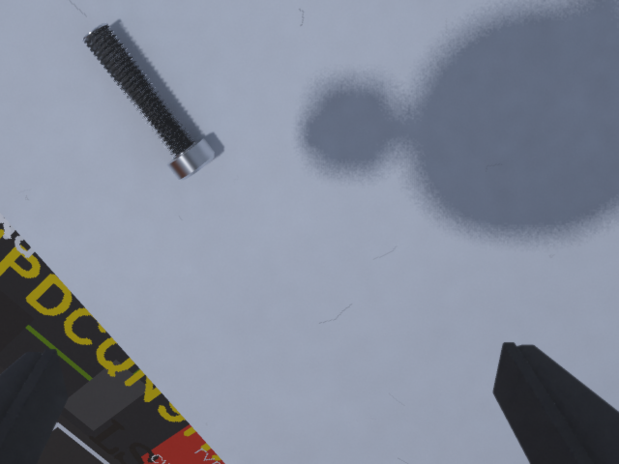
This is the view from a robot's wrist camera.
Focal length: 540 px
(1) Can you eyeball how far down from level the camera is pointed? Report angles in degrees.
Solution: Roughly 64 deg
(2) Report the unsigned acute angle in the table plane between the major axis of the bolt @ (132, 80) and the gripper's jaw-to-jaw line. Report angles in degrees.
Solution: Roughly 56 deg
